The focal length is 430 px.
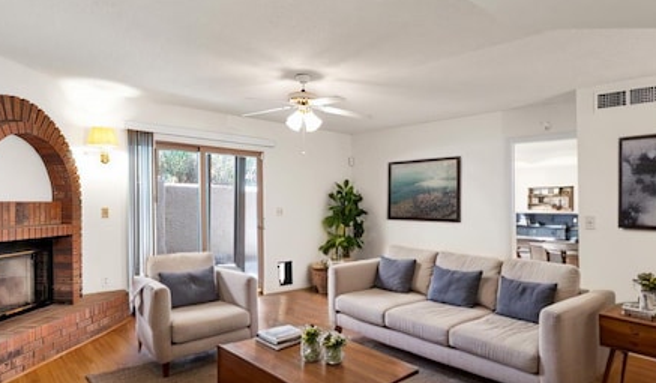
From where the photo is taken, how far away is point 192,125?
5.34 m

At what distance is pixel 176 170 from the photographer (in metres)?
5.39

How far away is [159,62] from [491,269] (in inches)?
132

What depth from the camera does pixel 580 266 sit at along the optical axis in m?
4.25

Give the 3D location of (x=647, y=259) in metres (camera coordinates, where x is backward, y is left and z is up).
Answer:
(-3.91, -2.85, -0.61)

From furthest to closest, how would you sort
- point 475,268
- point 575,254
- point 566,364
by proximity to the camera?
point 575,254 > point 475,268 > point 566,364

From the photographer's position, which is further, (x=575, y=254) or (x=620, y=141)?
(x=575, y=254)

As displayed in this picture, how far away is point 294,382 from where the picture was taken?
7.70 feet

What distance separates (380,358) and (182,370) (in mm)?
1743

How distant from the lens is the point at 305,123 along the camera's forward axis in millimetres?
3809

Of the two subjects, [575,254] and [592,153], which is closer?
[592,153]

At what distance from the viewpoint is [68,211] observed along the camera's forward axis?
13.9ft

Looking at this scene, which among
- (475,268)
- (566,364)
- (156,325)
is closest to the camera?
(566,364)

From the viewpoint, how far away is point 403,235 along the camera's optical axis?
6.54 m

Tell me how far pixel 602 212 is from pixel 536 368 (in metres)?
2.06

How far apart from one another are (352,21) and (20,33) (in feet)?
7.48

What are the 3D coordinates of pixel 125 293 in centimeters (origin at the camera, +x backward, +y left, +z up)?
(-465, 223, -112)

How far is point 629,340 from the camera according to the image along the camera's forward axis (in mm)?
2705

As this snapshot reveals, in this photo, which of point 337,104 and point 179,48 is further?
point 337,104

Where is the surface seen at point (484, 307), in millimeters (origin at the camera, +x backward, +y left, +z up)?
(-3808, -1369, -1019)

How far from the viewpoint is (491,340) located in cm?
305

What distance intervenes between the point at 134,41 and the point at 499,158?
14.2 ft

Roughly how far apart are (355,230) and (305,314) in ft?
6.88
